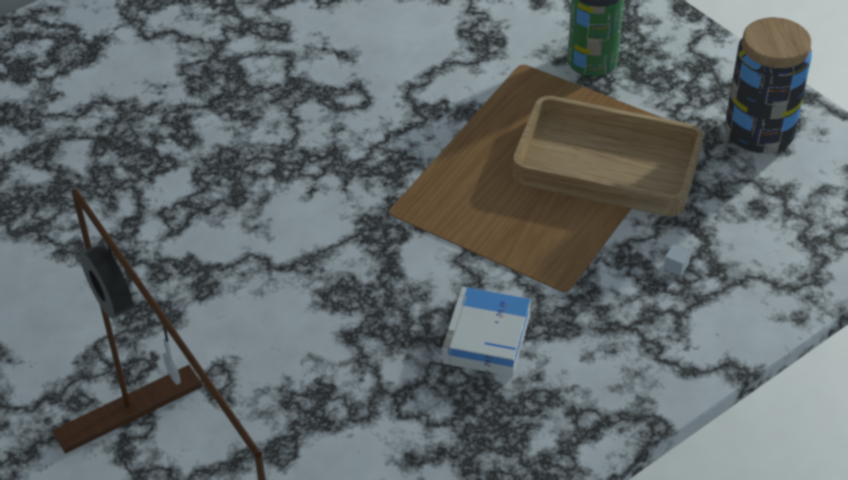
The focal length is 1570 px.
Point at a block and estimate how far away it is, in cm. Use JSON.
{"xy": [677, 260], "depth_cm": 177.4}
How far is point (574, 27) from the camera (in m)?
1.982
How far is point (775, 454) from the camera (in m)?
2.513
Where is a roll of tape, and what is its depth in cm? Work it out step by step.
Position in the image: (106, 281)
Edge pixels: (90, 248), (122, 313)
Size in the image = sqrt((122 - 90)^2 + (313 - 248)^2) = 72 px
Physical size ≈ 6.5 cm
Depth = focal length * physical size / size in the image = 1570 * 6.5 / 72 = 141.7 cm
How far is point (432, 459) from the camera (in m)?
1.617
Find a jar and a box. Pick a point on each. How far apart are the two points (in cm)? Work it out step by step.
Jar: pixel (768, 84), depth ≈ 183.7 cm
Box: pixel (486, 331), depth ≈ 169.5 cm
Gap in the image plane ≈ 43.8 cm
Depth gap = 183.7 - 169.5 = 14.2 cm
Distance = sqrt(gap in the image plane^2 + depth gap^2) = sqrt(43.8^2 + 14.2^2) = 46.0 cm
